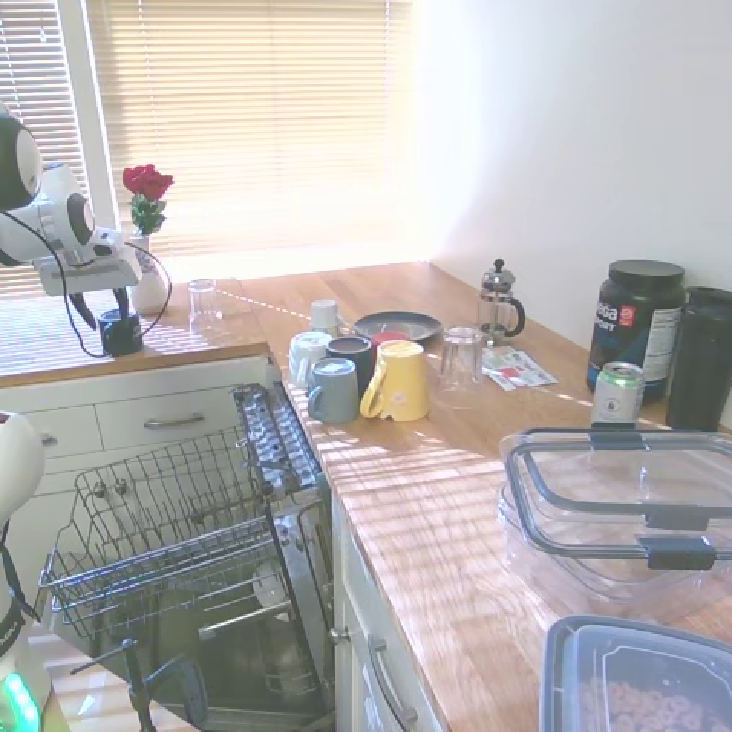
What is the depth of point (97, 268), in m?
1.169
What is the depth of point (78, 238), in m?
1.018
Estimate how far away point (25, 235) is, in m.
0.991
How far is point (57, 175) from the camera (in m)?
1.038
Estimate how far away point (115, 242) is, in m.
1.133
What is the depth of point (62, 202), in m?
0.999
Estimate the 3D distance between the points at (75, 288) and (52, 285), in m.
0.045
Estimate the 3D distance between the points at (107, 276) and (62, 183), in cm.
20.2
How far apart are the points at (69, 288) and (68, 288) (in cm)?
0.3
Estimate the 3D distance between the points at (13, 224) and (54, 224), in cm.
6.5
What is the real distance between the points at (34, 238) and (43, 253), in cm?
3.4
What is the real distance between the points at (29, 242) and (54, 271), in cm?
18.4
